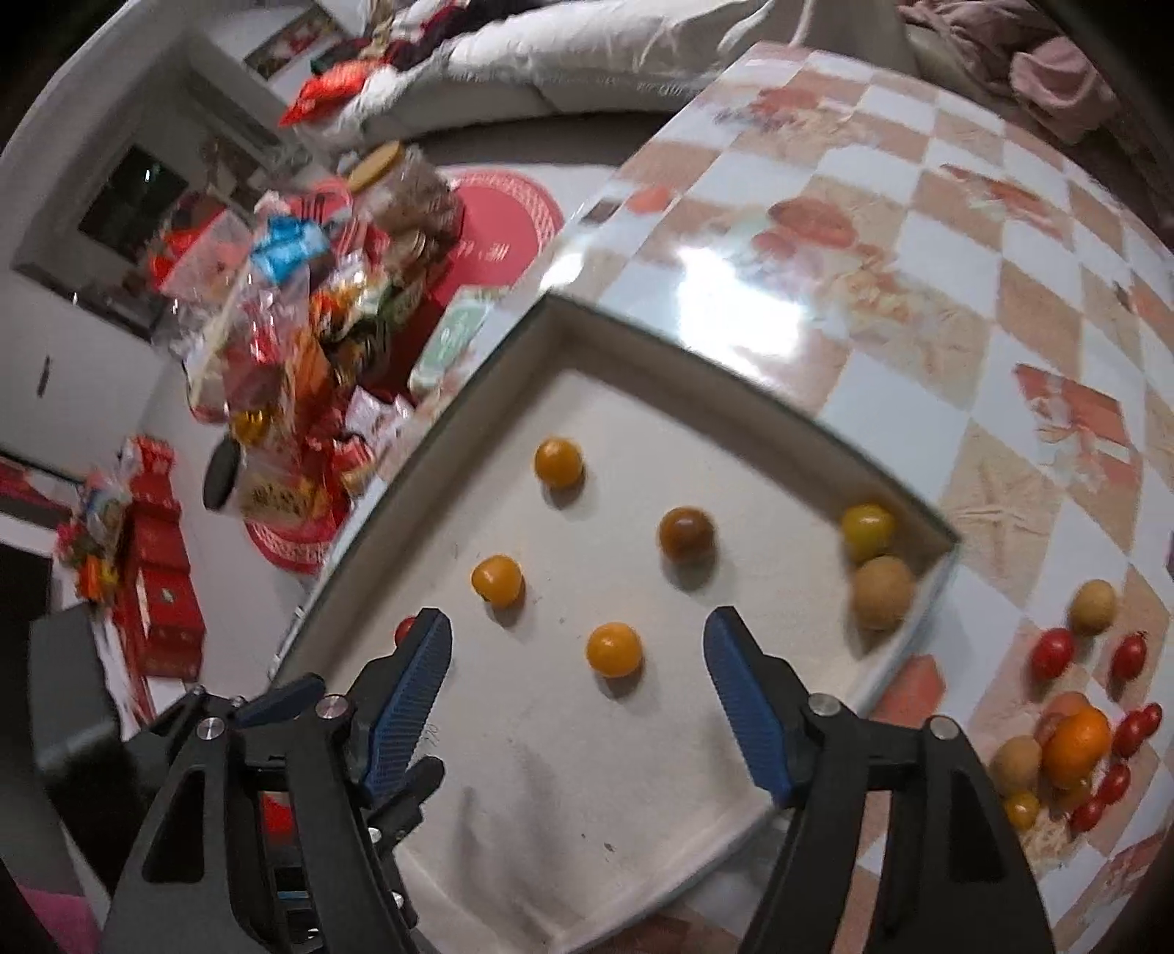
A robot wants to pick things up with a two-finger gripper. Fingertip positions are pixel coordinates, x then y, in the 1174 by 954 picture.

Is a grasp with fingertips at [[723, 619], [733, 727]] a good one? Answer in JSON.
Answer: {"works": false, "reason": "misses"}

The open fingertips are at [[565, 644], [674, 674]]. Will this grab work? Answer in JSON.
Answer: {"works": true}

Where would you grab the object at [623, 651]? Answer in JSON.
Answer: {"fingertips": [[612, 598], [628, 702]]}

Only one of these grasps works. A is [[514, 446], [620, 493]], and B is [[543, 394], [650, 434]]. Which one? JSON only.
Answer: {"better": "A", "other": "misses"}

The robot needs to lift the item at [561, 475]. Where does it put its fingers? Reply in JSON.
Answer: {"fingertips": [[531, 504], [595, 432]]}

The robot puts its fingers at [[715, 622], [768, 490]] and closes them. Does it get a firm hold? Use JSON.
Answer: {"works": false, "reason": "misses"}

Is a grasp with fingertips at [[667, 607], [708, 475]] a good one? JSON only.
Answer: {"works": true}

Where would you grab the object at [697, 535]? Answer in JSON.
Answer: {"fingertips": [[643, 569], [735, 509]]}

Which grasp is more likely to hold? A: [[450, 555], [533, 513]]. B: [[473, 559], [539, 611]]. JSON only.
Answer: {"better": "B", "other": "misses"}

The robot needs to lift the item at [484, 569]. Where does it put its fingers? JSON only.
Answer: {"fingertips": [[495, 627], [515, 535]]}

